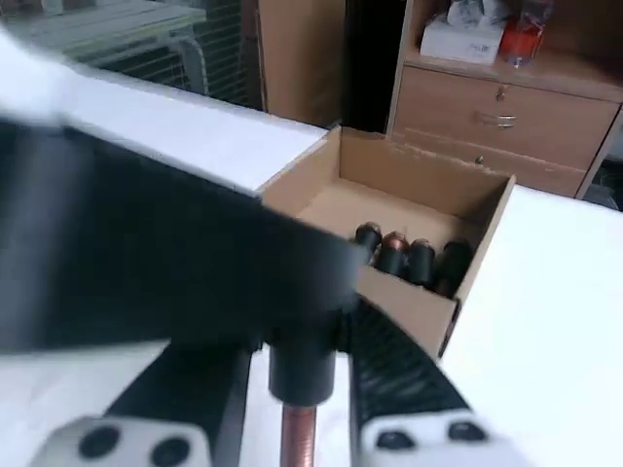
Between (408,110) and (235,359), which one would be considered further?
(408,110)

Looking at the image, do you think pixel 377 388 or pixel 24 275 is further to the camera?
pixel 377 388

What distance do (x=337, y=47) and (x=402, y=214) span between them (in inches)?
46.06

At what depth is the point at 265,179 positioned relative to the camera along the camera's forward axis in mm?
429

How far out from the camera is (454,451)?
73 millimetres

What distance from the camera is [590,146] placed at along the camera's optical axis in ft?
3.425

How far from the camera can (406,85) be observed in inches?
45.00

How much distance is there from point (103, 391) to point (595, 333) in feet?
1.004

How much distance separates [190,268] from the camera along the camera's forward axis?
0.067m

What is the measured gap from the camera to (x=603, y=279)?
0.334 metres

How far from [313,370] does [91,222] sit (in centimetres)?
8.4

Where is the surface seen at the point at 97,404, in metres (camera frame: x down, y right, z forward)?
(0.092, -0.119, 0.236)

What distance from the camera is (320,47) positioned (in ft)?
4.288

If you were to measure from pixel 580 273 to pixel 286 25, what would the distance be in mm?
998

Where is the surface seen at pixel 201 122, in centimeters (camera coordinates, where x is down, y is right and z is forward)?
(-13.5, -14.4, 53.0)

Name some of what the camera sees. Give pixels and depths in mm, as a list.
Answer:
- black sleeve [303,374]: 123 mm
- wooden cabinet [496,117]: 1094 mm

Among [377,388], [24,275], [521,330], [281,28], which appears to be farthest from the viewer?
[281,28]

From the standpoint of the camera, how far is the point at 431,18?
1202mm
